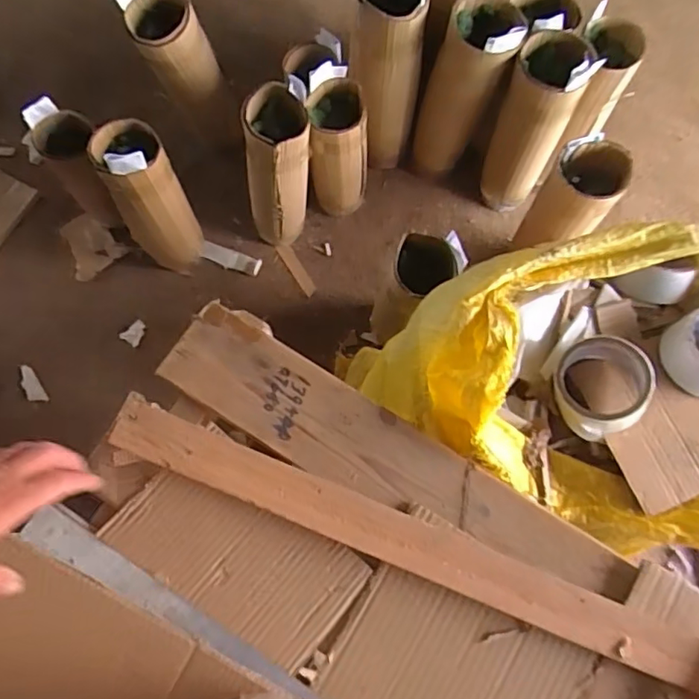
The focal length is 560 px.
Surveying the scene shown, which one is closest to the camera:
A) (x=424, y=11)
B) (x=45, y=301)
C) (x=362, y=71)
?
(x=424, y=11)

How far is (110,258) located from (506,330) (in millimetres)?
1080

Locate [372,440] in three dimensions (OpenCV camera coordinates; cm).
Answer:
(2.2, 8.6, 53.2)

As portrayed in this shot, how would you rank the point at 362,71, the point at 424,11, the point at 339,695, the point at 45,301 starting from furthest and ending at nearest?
the point at 45,301 → the point at 362,71 → the point at 424,11 → the point at 339,695

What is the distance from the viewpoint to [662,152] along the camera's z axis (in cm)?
142.8

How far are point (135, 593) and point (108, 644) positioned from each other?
0.142ft

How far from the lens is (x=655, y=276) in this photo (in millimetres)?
608

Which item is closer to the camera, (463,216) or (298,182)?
(298,182)

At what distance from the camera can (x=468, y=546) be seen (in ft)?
1.63

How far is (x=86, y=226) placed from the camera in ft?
4.42

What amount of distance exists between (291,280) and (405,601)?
974 millimetres

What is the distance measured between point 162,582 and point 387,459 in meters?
0.23

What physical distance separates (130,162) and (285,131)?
276mm

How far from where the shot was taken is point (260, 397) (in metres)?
0.55

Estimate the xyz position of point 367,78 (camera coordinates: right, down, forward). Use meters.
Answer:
(0.036, -0.536, 1.112)

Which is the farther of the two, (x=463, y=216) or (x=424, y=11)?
(x=463, y=216)

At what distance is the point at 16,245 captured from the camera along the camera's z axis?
134.5cm

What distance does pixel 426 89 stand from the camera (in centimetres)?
112.5

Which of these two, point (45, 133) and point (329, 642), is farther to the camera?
point (45, 133)

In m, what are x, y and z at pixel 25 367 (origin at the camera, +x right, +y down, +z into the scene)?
(-0.722, 0.041, 1.252)

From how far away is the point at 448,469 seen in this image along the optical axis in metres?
0.53

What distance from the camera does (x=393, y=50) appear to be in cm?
102.3

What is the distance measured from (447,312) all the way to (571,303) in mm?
137
